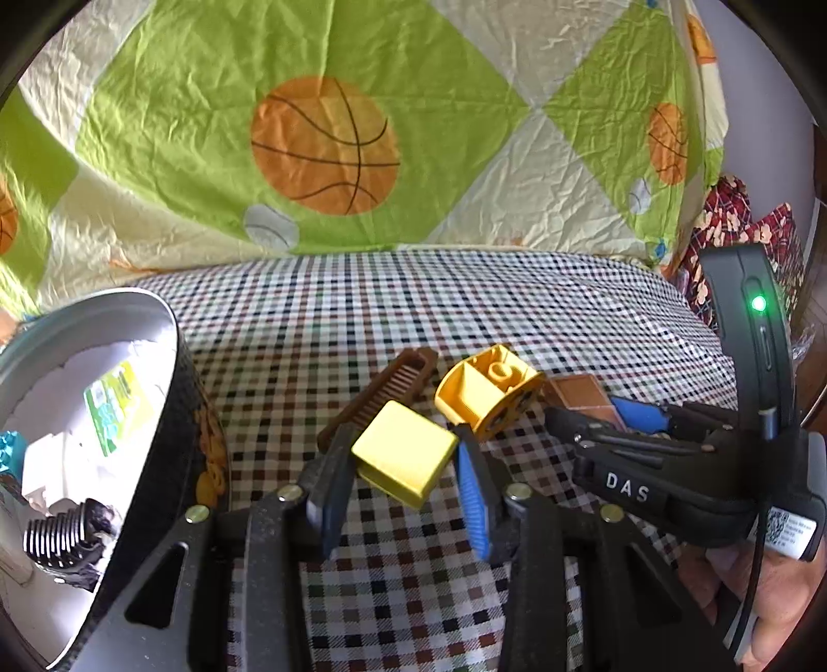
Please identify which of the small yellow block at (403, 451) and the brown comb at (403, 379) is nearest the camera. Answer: small yellow block
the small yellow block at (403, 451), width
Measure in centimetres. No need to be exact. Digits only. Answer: 3
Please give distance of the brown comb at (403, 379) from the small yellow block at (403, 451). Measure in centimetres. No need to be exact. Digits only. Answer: 9
